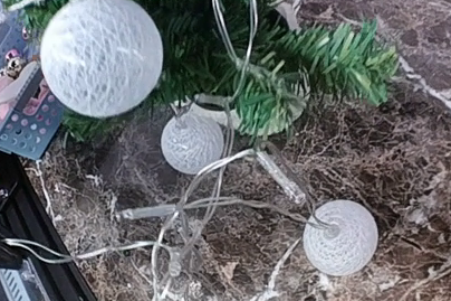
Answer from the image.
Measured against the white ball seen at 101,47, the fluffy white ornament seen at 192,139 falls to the right in the image.
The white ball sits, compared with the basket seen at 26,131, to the right in the photo.
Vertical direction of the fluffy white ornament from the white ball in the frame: down
